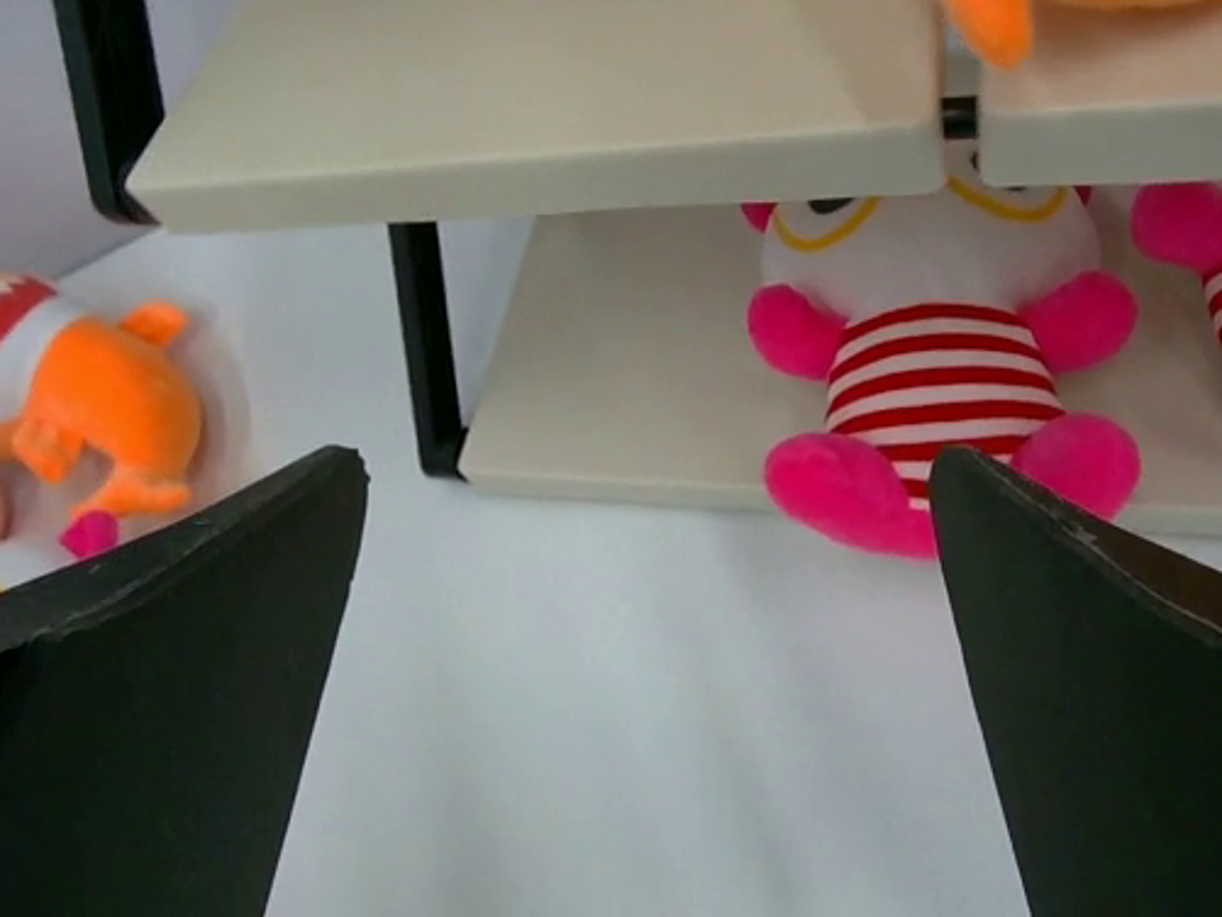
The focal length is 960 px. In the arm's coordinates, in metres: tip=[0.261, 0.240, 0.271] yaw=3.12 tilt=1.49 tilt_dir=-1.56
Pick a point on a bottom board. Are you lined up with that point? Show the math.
Bottom board: at (630, 391)
Going straight down, the gripper lands at: (875, 777)
Error right in the picture ≈ -0.085 m
Error up in the picture ≈ 0.160 m
Picture right, in the arm's axes = (cos(yaw), sin(yaw)) = (cos(3.12), sin(3.12)) = (-1.000, 0.022)
Picture up, in the arm's axes = (-sin(yaw), cos(yaw)) = (-0.022, -1.000)
Move = error right · picture right + error up · picture up = -0.085 · (-1.000, 0.022) + 0.160 · (-0.022, -1.000) = (0.081, -0.162) m
Target = tip + move = (0.261, 0.240) + (0.081, -0.162) = (0.342, 0.078) m
Distance to move = √(0.081² + (-0.162)²) = 0.181 m
Lined up (within 0.02 m)? 0.181 ≥ 0.02, so no
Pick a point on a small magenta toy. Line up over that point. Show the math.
Small magenta toy: at (940, 306)
Going straight down, the gripper lands at: (875, 777)
Error right in the picture ≈ 0.052 m
Error up in the picture ≈ 0.132 m
Picture right, in the arm's axes = (cos(yaw), sin(yaw)) = (cos(3.12), sin(3.12)) = (-1.000, 0.022)
Picture up, in the arm's axes = (-sin(yaw), cos(yaw)) = (-0.022, -1.000)
Move = error right · picture right + error up · picture up = 0.052 · (-1.000, 0.022) + 0.132 · (-0.022, -1.000) = (-0.055, -0.131) m
Target = tip + move = (0.261, 0.240) + (-0.055, -0.131) = (0.206, 0.109) m
Distance to move = √((-0.055)² + (-0.131)²) = 0.142 m
Lined up before the move (within 0.02 m)? 0.142 ≥ 0.02, so no
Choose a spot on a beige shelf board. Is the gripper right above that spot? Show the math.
Beige shelf board: at (520, 20)
Going straight down, the gripper lands at: (875, 777)
Error right in the picture ≈ -0.044 m
Error up in the picture ≈ 0.152 m
Picture right, in the arm's axes = (cos(yaw), sin(yaw)) = (cos(3.12), sin(3.12)) = (-1.000, 0.022)
Picture up, in the arm's axes = (-sin(yaw), cos(yaw)) = (-0.022, -1.000)
Move = error right · picture right + error up · picture up = -0.044 · (-1.000, 0.022) + 0.152 · (-0.022, -1.000) = (0.041, -0.153) m
Target = tip + move = (0.261, 0.240) + (0.041, -0.153) = (0.302, 0.087) m
Distance to move = √(0.041² + (-0.153)²) = 0.158 m
Lined up (within 0.02 m)? 0.158 ≥ 0.02, so no
